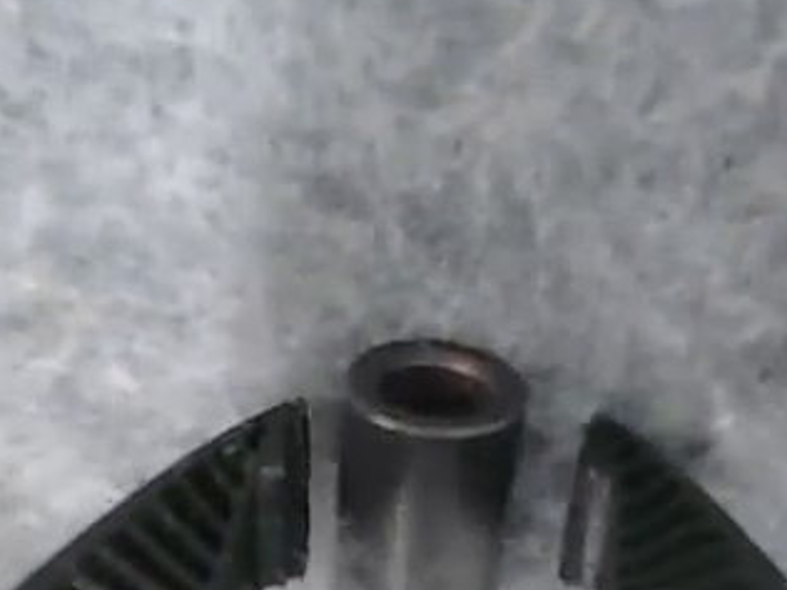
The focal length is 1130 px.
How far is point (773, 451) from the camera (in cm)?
12.5
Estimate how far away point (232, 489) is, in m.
0.111
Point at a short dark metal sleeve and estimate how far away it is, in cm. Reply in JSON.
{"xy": [432, 419], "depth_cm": 10.7}
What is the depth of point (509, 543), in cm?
13.2
